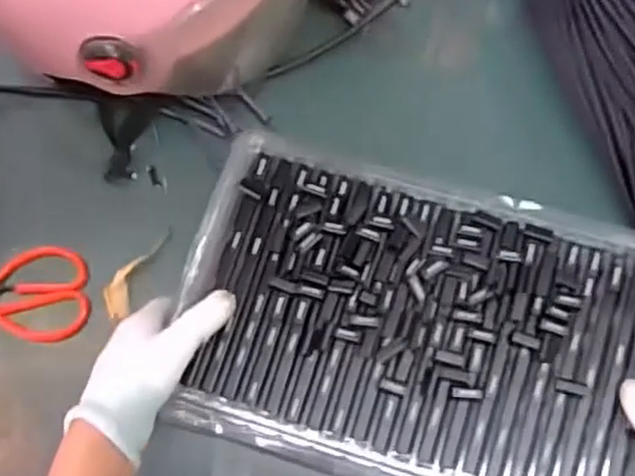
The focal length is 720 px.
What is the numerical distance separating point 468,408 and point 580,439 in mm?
75

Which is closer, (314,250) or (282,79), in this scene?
(314,250)

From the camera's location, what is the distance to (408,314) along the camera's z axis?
0.481 meters

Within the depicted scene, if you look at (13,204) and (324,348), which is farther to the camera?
(13,204)

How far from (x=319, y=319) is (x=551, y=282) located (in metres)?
0.156

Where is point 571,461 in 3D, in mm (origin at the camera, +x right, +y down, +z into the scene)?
(164, 145, 457)

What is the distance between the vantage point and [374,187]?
51.5cm

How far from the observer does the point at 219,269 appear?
1.624 feet

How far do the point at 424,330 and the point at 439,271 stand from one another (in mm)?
42

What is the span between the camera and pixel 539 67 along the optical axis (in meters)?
0.608

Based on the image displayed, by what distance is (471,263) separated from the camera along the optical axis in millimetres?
491

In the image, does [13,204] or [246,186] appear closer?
[246,186]

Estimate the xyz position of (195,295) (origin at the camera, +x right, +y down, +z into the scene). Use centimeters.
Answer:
(-8.3, 4.0, 49.2)

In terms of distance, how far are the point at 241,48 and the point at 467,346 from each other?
0.930ft

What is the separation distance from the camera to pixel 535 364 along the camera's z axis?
0.472m

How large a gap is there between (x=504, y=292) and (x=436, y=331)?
0.053 metres

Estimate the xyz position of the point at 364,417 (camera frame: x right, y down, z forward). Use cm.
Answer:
(3.1, 11.8, 46.7)

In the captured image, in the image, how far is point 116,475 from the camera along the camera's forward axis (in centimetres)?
40.9

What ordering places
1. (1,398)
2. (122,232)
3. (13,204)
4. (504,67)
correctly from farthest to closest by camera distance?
(122,232), (13,204), (504,67), (1,398)

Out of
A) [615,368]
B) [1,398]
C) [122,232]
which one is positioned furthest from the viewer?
[122,232]

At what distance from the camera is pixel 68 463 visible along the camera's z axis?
40.3 cm

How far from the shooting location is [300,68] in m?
0.613

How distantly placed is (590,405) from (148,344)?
0.286m
